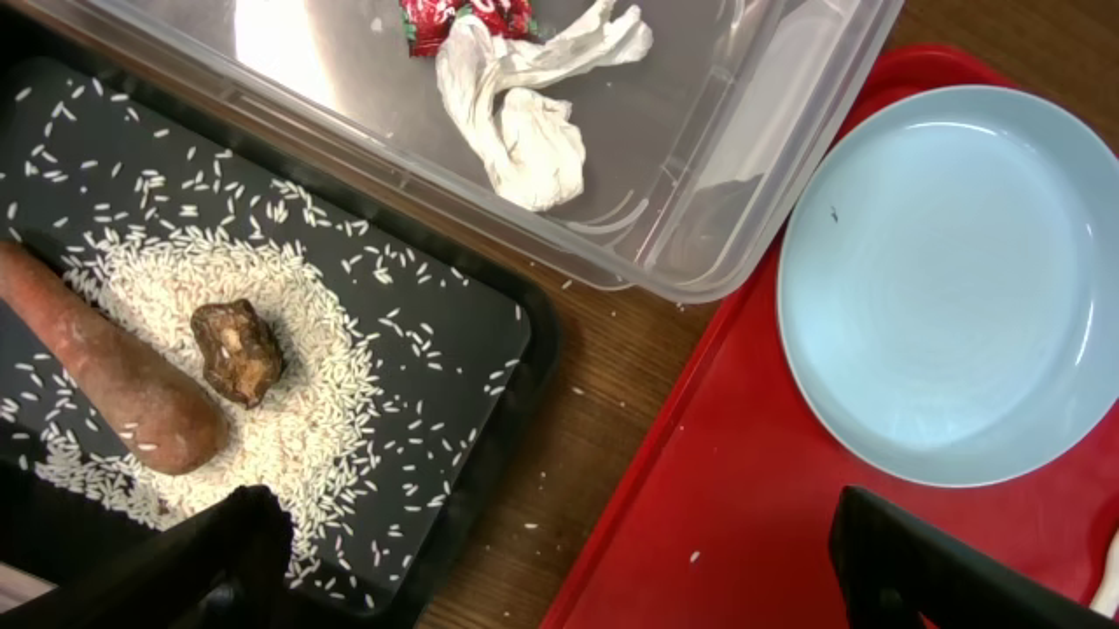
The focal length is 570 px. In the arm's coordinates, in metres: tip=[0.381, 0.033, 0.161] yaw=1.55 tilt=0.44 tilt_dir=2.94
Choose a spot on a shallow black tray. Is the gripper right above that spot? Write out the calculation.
Shallow black tray: pixel (499, 324)
Going straight down, the gripper lands at: (526, 381)
Gap right in the picture ≈ -0.013 m
Gap up in the picture ≈ 0.026 m
Picture right, in the arm's axes = (cos(yaw), sin(yaw)) = (cos(1.55), sin(1.55)) = (0.021, 1.000)
Picture up, in the arm's axes = (-sin(yaw), cos(yaw)) = (-1.000, 0.021)
Move = gap right · picture right + gap up · picture up = -0.013 · (0.021, 1.000) + 0.026 · (-1.000, 0.021) = (-0.026, -0.012) m
Goal = tip + move = (0.381, 0.033) + (-0.026, -0.012) = (0.355, 0.021) m
Length of the move = √((-0.026)² + (-0.012)²) = 0.029 m
Lined up (within 0.02 m)? 0.029 ≥ 0.02, so no
